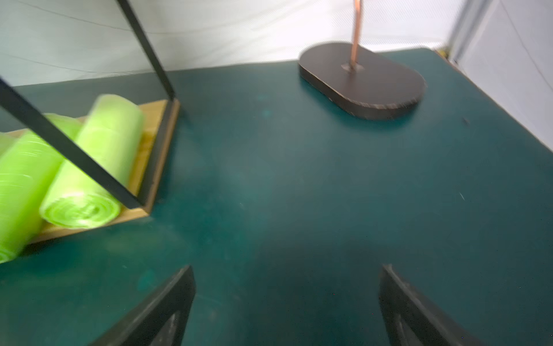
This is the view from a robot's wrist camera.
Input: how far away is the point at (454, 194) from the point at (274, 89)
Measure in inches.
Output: 10.7
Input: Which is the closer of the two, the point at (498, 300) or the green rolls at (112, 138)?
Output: point at (498, 300)
